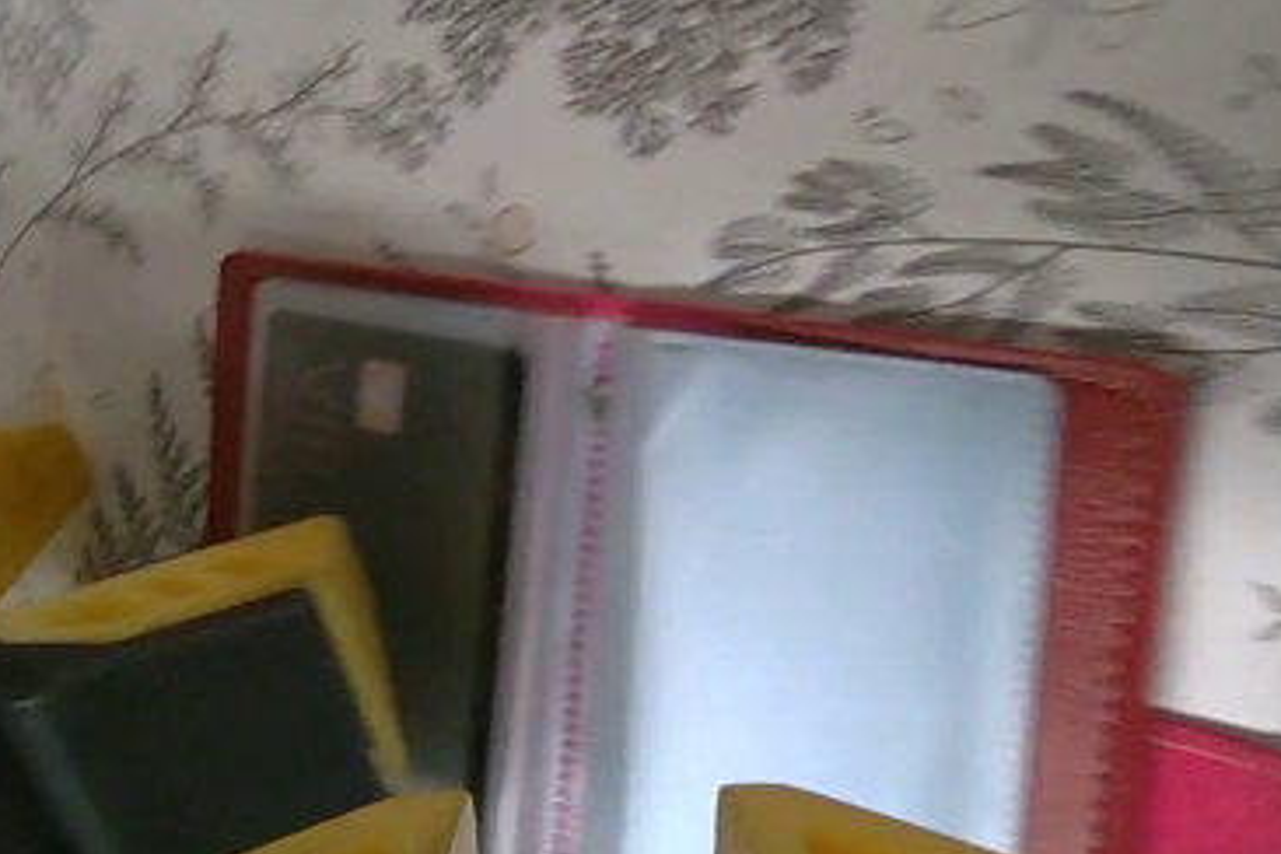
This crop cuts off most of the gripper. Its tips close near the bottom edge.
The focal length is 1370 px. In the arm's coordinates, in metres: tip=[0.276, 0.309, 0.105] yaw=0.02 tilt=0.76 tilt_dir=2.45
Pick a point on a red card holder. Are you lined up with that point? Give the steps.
Red card holder: at (1174, 810)
Going straight down, the gripper lands at: (1020, 630)
Error right in the picture ~ 0.017 m
Error up in the picture ~ -0.019 m
Picture right, in the arm's axes = (cos(yaw), sin(yaw)) = (cos(0.02), sin(0.02)) = (1.000, 0.020)
Picture up, in the arm's axes = (-sin(yaw), cos(yaw)) = (-0.020, 1.000)
Move = error right * picture right + error up * picture up = 0.017 * (1.000, 0.020) + (-0.019) * (-0.020, 1.000) = (0.017, -0.019) m
New position = tip + move = (0.276, 0.309) + (0.017, -0.019) = (0.293, 0.290) m
Distance to move = sqrt(0.017**2 + (-0.019)**2) = 0.025 m
Lined up (within 0.02 m)? 0.025 >= 0.02, so no
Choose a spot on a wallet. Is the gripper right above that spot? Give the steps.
Wallet: at (691, 547)
Going straight down, the gripper lands at: (1020, 630)
Error right in the picture ~ -0.046 m
Error up in the picture ~ 0.008 m
Picture right, in the arm's axes = (cos(yaw), sin(yaw)) = (cos(0.02), sin(0.02)) = (1.000, 0.020)
Picture up, in the arm's axes = (-sin(yaw), cos(yaw)) = (-0.020, 1.000)
Move = error right * picture right + error up * picture up = -0.046 * (1.000, 0.020) + 0.008 * (-0.020, 1.000) = (-0.046, 0.007) m
New position = tip + move = (0.276, 0.309) + (-0.046, 0.007) = (0.230, 0.316) m
Distance to move = sqrt((-0.046)**2 + 0.007**2) = 0.047 m
Lined up (within 0.02 m)? 0.047 >= 0.02, so no
